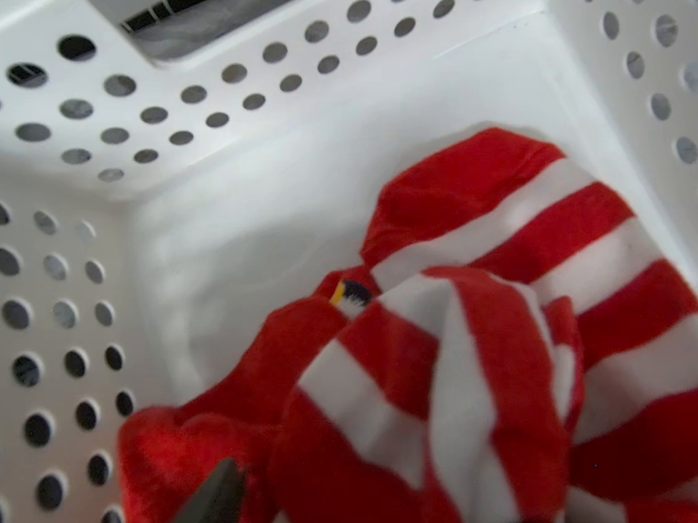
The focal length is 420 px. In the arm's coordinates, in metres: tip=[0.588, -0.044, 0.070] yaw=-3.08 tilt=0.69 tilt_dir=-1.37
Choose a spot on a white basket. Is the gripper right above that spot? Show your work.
White basket: pixel (222, 225)
Going straight down, the gripper lands at: (366, 484)
Gap right in the picture: about -0.063 m
Gap up in the picture: about 0.072 m
Picture right, in the arm's axes = (cos(yaw), sin(yaw)) = (cos(-3.08), sin(-3.08)) = (-0.998, -0.062)
Picture up, in the arm's axes = (-sin(yaw), cos(yaw)) = (0.062, -0.998)
Move = gap right * picture right + gap up * picture up = -0.063 * (-0.998, -0.062) + 0.072 * (0.062, -0.998) = (0.067, -0.068) m
Goal = tip + move = (0.588, -0.044) + (0.067, -0.068) = (0.655, -0.112) m
Length of the move = sqrt(0.067^2 + (-0.068)^2) = 0.095 m
Lined up (within 0.02 m)? 0.095 >= 0.02, so no
